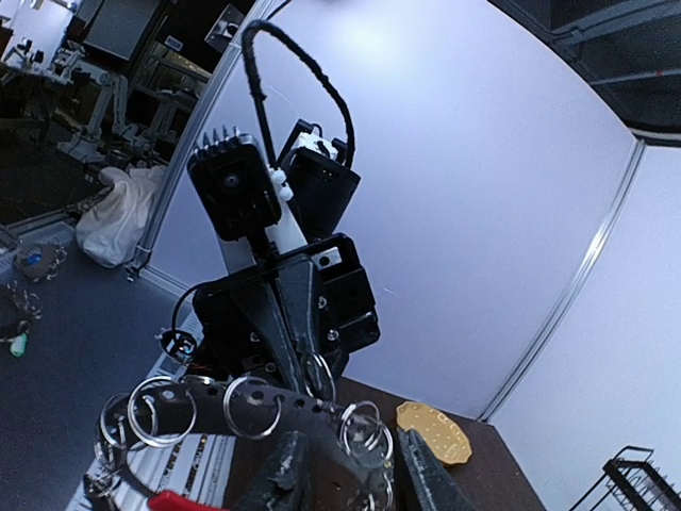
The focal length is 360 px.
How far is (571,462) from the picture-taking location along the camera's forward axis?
24.09 inches

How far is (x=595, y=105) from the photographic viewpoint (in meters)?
0.74

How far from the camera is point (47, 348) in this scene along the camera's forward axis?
380 millimetres

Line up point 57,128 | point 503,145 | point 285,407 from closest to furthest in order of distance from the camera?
1. point 285,407
2. point 503,145
3. point 57,128

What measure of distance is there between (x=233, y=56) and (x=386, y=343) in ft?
2.40

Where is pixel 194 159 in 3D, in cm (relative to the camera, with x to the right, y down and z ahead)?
(-6.7, -4.1, 14.7)

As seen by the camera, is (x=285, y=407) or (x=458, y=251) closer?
(x=285, y=407)

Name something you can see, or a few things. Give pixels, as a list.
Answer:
- keyring (267, 399)

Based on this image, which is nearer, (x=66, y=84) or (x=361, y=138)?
(x=361, y=138)

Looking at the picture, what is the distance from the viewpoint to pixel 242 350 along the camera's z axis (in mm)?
197

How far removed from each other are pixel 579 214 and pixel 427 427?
663 mm

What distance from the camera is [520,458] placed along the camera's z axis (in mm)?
752

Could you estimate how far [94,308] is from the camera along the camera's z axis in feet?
1.71

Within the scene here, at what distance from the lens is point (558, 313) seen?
87.4 cm

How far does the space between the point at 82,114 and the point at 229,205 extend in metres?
4.42

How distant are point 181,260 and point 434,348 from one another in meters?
0.65

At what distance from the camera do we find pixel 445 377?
90.5cm

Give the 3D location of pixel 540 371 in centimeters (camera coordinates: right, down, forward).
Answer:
(53.4, 32.5, 85.7)
